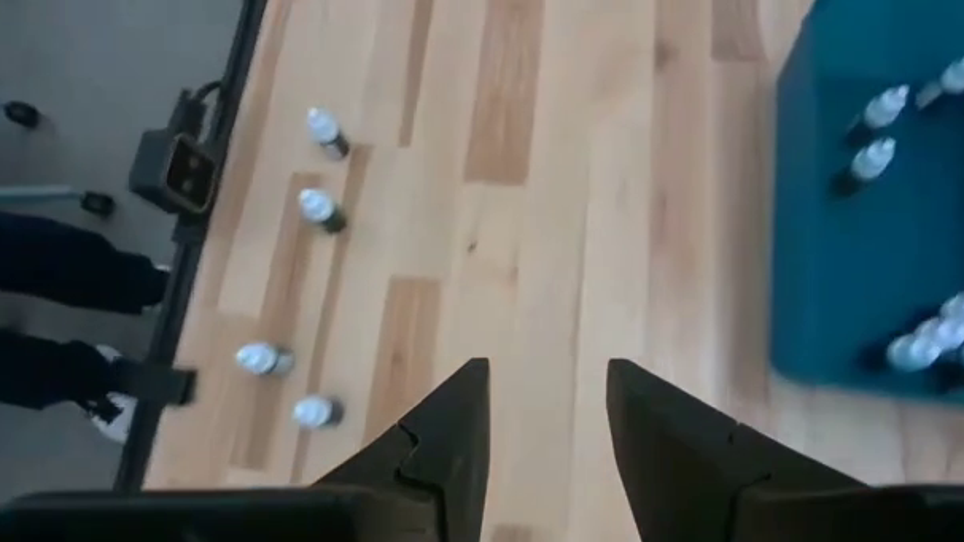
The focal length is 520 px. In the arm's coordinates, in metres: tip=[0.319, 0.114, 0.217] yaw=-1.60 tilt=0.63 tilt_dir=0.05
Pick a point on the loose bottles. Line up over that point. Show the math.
Loose bottles: at (318, 209)
Where the gripper would land: (537, 415)
Error right in the picture ≈ -0.143 m
Error up in the picture ≈ 0.131 m
Picture right, in the arm's axes = (cos(yaw), sin(yaw)) = (cos(-1.60), sin(-1.60)) = (-0.029, -1.000)
Picture up, in the arm's axes = (-sin(yaw), cos(yaw)) = (1.000, -0.029)
Move = error right * picture right + error up * picture up = -0.143 * (-0.029, -1.000) + 0.131 * (1.000, -0.029) = (0.135, 0.139) m
New position = tip + move = (0.319, 0.114) + (0.135, 0.139) = (0.454, 0.253) m
Distance to move = sqrt(0.135^2 + 0.139^2) = 0.194 m
Lined up before the move (within 0.02 m)? 0.194 >= 0.02, so no
